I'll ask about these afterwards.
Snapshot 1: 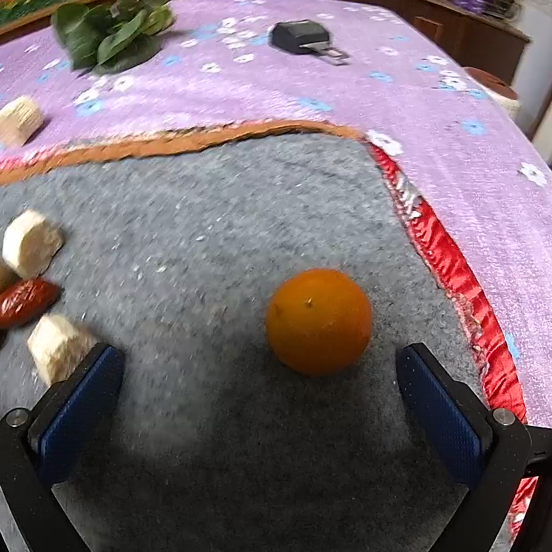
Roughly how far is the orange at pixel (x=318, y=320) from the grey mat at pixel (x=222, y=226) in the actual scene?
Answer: 69 mm
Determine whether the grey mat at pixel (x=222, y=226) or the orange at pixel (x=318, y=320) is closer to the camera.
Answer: the orange
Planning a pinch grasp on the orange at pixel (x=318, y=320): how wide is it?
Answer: 33 mm
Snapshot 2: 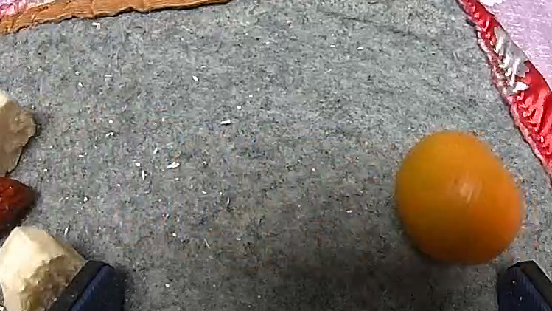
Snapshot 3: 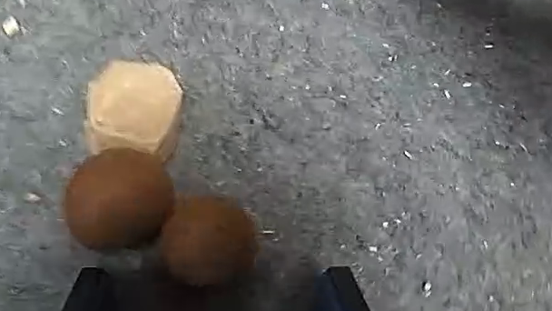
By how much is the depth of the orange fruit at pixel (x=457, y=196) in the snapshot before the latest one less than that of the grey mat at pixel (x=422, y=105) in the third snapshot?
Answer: 65 mm
